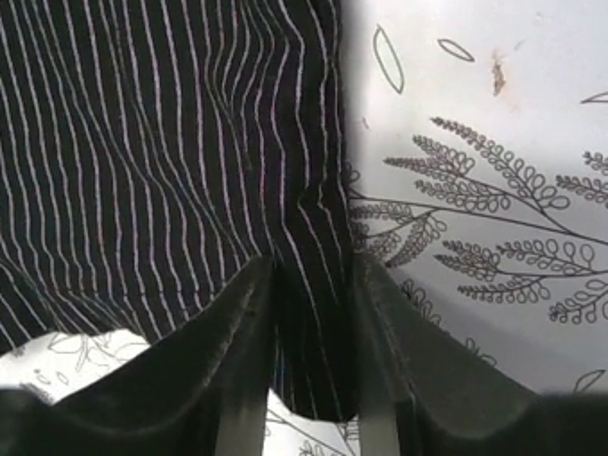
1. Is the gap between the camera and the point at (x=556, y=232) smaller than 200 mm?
yes
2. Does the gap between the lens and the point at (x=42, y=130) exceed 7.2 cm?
yes
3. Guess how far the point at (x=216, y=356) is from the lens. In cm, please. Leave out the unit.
9.2
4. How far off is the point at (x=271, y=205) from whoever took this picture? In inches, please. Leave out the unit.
5.9
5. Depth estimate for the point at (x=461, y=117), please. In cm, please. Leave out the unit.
13.1
